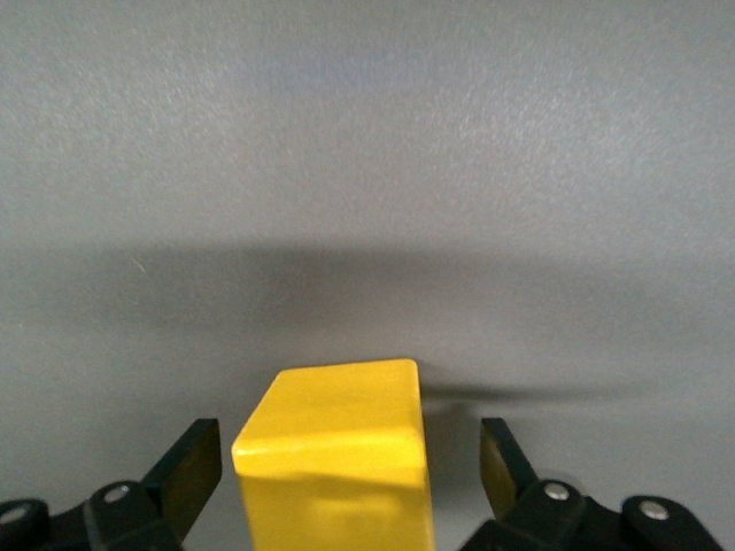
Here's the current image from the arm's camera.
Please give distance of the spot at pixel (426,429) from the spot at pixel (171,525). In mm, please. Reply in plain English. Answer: I'd say 88 mm.
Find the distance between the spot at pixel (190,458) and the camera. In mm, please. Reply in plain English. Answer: Around 129 mm.
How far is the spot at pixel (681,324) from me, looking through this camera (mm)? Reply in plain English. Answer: That's 152 mm.
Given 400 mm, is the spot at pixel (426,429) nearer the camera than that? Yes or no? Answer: yes
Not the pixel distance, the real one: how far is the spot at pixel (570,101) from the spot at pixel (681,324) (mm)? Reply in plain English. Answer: About 85 mm, straight-line.
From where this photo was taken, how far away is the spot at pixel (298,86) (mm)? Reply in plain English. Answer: Maybe 143 mm.
